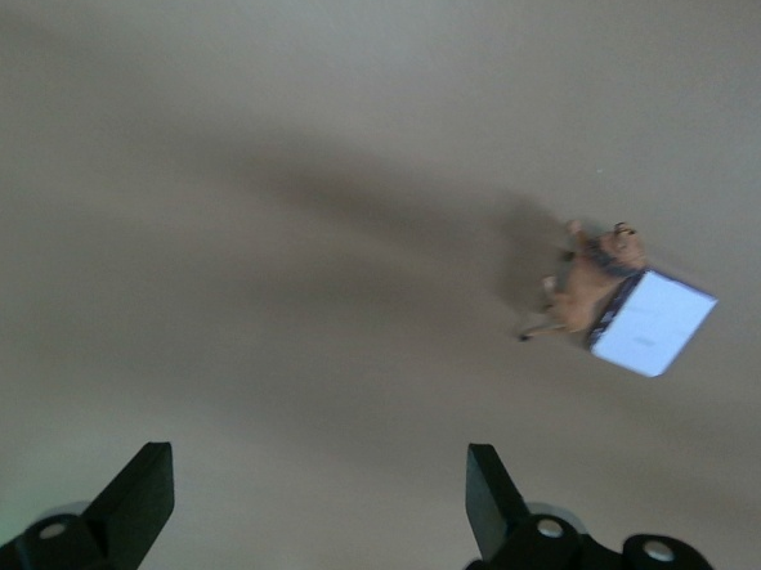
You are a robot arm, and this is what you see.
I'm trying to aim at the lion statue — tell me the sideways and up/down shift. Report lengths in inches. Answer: 7.1 right, then 1.3 up
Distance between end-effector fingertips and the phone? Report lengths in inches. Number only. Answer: 13.9
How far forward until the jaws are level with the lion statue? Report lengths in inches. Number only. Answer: 8.0
